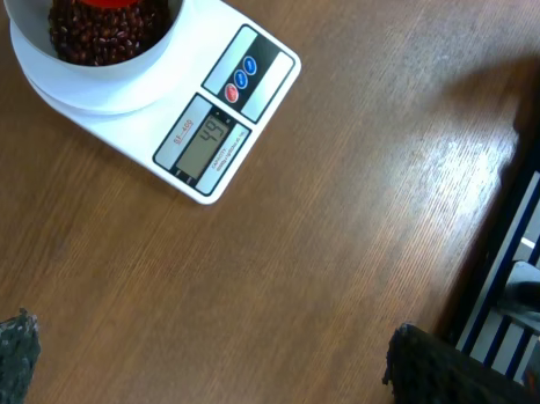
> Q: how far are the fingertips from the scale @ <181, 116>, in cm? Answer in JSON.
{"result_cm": 23.8}
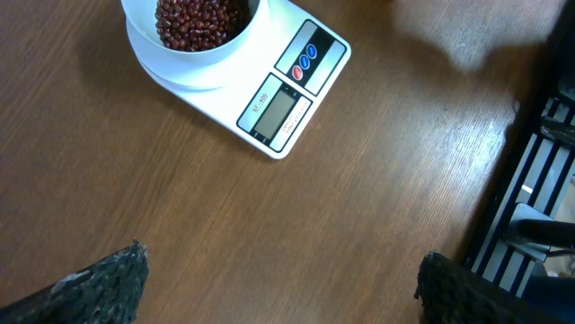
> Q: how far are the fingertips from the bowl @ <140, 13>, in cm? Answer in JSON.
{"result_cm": 26.9}
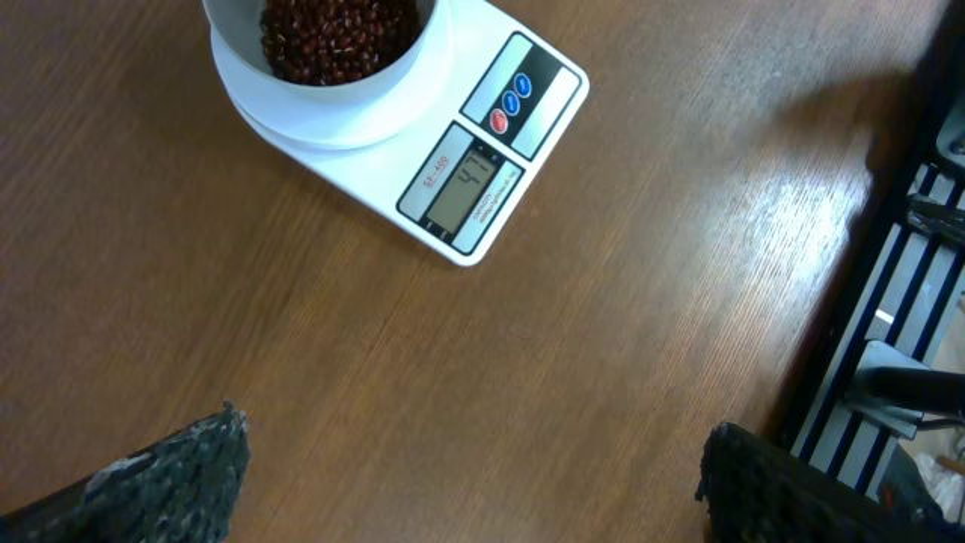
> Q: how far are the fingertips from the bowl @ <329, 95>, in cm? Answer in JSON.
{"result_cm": 21.5}
